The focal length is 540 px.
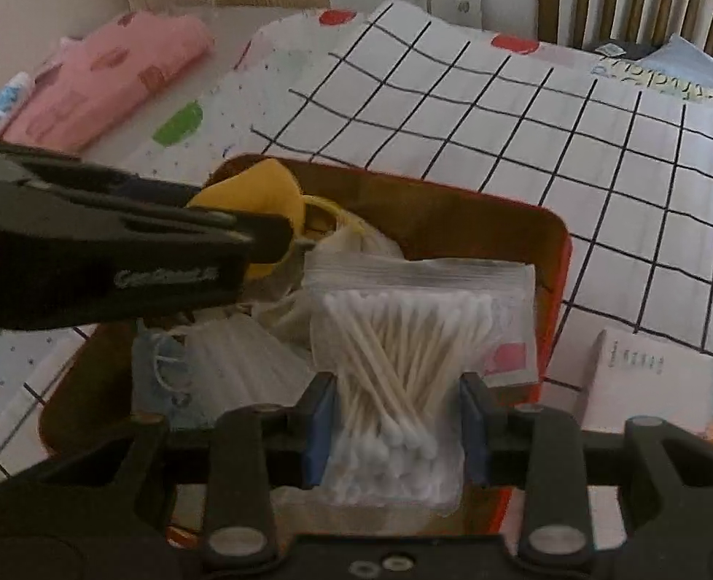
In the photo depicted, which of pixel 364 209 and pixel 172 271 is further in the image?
pixel 364 209

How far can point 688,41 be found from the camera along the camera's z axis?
0.776 m

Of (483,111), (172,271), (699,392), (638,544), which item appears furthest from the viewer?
(483,111)

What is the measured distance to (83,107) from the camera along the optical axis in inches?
17.15

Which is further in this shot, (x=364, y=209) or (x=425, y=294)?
(x=364, y=209)

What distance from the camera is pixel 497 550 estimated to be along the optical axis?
2.24 inches

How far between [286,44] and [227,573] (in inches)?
19.34

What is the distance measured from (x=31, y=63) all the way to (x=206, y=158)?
424 mm

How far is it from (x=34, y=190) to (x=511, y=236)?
202 millimetres

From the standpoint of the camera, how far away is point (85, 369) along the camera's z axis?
0.224 metres

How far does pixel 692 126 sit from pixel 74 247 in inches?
16.09

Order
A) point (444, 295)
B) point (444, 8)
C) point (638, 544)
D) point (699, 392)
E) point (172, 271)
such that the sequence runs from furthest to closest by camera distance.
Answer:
1. point (444, 8)
2. point (699, 392)
3. point (444, 295)
4. point (172, 271)
5. point (638, 544)

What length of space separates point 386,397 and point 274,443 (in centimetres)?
5.0

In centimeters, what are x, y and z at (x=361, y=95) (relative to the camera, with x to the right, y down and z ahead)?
(0.2, -14.9, 40.2)

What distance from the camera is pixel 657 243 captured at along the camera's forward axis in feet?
0.930

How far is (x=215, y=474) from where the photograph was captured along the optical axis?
7.4 centimetres

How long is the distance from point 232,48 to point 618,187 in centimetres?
38.6

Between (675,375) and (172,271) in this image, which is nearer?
(172,271)

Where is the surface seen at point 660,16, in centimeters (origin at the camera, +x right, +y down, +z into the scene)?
(55.1, -49.9, 78.9)

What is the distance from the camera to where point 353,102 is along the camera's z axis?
1.308 ft

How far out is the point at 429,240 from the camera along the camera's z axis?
0.276 meters

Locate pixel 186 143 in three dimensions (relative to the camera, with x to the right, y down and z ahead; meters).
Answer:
(-0.136, -0.114, 0.404)

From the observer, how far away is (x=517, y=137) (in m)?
0.353
